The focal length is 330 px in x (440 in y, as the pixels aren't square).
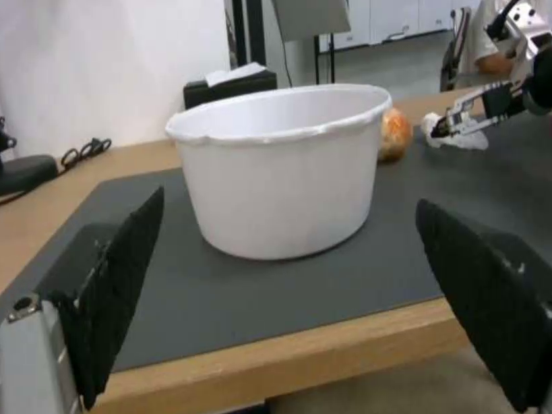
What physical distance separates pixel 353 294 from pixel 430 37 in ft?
10.993

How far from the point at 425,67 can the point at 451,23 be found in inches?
13.12

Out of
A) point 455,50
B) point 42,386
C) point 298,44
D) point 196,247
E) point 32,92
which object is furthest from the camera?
point 298,44

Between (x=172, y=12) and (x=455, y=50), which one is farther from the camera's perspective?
(x=455, y=50)

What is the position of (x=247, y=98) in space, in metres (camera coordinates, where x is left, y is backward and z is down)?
(0.039, -0.437, -0.109)

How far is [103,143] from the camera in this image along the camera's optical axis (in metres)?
0.729

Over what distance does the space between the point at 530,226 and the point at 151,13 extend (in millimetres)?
745

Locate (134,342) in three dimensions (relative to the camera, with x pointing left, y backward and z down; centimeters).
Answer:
(10.5, -23.7, 7.5)

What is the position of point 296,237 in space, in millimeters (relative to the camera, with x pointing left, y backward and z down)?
(-18, -287, 20)

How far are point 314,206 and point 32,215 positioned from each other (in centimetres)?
42.9

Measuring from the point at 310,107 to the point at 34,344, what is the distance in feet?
1.299

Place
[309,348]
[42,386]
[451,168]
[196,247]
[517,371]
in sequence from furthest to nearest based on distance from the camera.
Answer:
[451,168]
[196,247]
[309,348]
[517,371]
[42,386]

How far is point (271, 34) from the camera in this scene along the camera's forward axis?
2.756 m

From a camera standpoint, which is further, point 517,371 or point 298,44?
point 298,44

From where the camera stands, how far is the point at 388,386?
116.3cm

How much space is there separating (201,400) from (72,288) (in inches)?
6.68

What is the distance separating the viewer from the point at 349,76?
3005 millimetres

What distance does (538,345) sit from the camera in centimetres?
7.8

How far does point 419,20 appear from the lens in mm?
2893

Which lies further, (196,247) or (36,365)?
(196,247)

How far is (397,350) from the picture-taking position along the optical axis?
24.1 cm

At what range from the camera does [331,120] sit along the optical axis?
16.17 inches

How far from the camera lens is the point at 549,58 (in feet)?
1.229
